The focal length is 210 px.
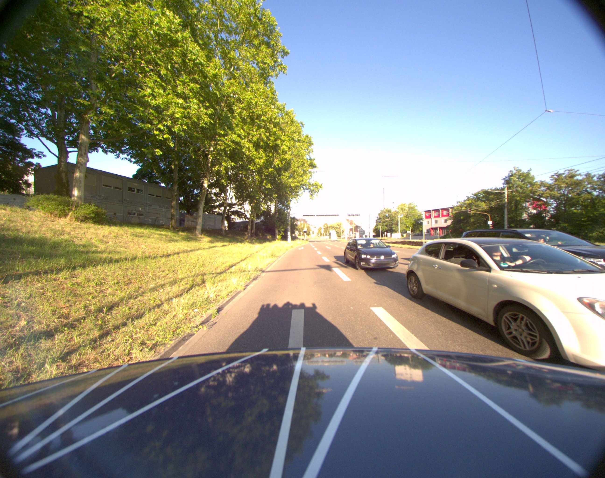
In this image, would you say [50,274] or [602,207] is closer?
[50,274]

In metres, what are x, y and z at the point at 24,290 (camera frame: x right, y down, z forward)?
(-5.76, 1.01, 4.39)

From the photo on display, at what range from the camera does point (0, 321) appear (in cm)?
339

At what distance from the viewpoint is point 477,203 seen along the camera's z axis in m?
49.1

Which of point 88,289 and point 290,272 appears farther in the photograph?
point 290,272

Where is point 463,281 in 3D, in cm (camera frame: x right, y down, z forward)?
(262, 66, 350)

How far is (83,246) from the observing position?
319 inches

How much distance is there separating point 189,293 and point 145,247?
6.68 meters

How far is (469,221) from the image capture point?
51468 millimetres

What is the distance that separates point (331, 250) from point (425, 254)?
19.1 meters

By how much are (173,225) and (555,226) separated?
57792mm

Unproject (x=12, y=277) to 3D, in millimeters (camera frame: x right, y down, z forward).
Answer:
(-6437, 807, 4700)

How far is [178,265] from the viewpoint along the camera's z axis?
9182 millimetres

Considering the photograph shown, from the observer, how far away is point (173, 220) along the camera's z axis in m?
26.6

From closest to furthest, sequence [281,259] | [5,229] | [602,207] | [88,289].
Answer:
[88,289]
[5,229]
[281,259]
[602,207]

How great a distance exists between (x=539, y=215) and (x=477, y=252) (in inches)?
2162

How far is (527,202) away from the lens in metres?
41.1

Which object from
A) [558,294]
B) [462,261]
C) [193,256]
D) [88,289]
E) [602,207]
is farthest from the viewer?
[602,207]

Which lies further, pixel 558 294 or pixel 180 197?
pixel 180 197

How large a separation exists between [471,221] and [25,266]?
65.5 m

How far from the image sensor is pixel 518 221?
43528mm

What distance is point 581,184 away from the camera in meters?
33.4

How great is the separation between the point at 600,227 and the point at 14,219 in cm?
5829
